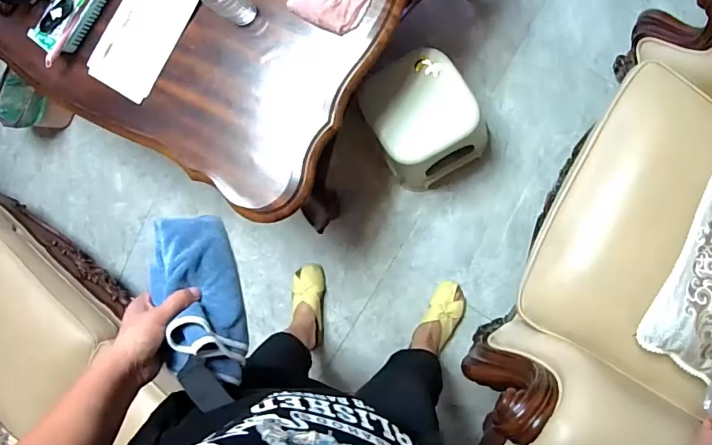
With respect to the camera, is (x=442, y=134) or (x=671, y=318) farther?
(x=442, y=134)

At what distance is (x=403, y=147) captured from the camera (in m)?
1.06

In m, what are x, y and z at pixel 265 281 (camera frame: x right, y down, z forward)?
(-0.282, 0.182, 1.493)

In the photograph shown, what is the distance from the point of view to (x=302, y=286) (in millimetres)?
1371

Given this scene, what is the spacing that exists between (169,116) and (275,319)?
0.72 meters

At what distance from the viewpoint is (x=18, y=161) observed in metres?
1.70

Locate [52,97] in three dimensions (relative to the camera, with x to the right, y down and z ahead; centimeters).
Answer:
(-80.0, -36.0, 109.0)

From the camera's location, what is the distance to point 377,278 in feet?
4.57

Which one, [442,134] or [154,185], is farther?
[154,185]

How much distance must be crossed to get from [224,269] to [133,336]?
129mm

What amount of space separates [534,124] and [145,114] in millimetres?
1013

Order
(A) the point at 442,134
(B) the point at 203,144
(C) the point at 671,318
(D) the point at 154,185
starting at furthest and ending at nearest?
(D) the point at 154,185, (A) the point at 442,134, (B) the point at 203,144, (C) the point at 671,318

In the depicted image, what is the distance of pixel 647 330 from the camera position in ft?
2.45

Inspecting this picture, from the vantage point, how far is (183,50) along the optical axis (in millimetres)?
966

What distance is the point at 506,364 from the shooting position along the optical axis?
36.56 inches

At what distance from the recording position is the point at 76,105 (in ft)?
3.50

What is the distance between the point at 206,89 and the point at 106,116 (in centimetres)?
29.8

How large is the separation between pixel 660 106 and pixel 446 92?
468 millimetres

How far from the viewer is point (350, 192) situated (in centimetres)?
134.1

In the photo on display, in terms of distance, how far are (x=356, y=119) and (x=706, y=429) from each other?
1.07 meters

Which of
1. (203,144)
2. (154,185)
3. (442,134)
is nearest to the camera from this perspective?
(203,144)

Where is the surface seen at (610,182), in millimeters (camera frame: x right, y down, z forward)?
(472, -84, 813)
